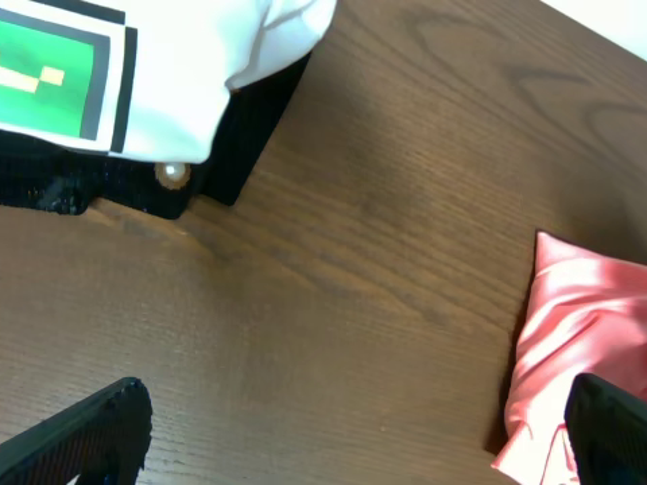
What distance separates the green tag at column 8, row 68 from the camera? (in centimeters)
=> Around 20.7 centimeters.
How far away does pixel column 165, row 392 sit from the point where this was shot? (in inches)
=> Around 10.9 inches.
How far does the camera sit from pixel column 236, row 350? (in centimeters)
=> Around 29.1 centimeters.
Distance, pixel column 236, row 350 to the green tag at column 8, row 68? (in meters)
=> Around 0.194 meters.
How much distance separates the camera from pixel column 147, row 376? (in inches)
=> Around 10.8 inches.
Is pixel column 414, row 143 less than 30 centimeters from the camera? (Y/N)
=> N.
